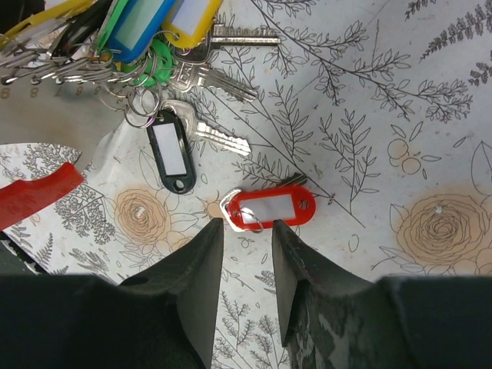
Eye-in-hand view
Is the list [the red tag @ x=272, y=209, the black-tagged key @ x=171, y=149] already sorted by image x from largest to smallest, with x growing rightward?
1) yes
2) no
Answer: 1
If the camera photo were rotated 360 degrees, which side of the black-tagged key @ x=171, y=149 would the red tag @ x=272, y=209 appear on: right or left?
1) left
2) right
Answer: 2
